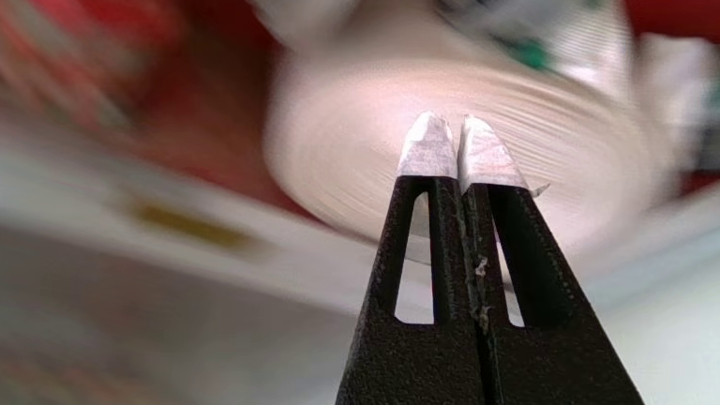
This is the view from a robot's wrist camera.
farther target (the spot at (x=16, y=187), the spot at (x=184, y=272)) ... spot at (x=184, y=272)
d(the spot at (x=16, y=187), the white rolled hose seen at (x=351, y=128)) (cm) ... 20
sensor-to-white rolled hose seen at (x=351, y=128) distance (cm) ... 37
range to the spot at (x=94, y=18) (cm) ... 31
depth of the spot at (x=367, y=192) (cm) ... 42
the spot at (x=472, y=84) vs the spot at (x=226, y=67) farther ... spot at (x=226, y=67)
